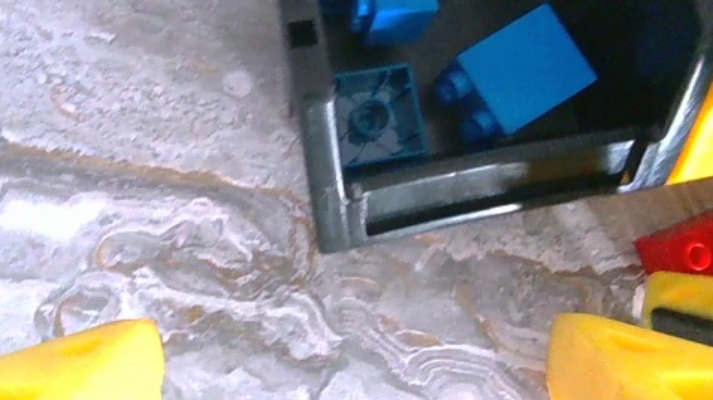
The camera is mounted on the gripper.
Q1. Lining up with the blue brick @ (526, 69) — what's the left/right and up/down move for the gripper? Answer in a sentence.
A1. Move the gripper 2.3 in to the right and 0.2 in up.

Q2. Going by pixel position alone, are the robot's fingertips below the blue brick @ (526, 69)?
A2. Yes.

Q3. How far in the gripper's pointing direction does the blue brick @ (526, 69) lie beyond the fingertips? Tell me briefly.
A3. 4.6 in from the fingertips.

